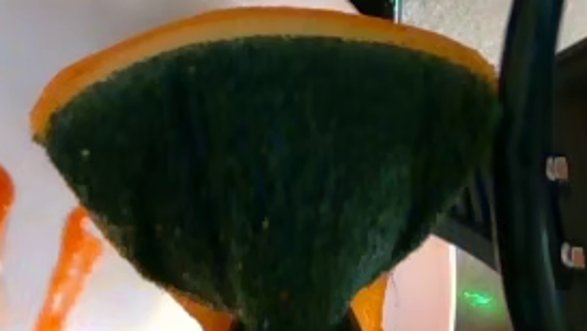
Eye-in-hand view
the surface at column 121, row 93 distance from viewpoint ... 7.7 cm
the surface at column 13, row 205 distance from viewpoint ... 14.5 cm
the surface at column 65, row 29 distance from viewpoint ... 14.4 cm
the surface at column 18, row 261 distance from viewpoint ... 14.8 cm
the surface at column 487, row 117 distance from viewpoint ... 8.1 cm
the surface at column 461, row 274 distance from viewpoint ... 29.3 cm
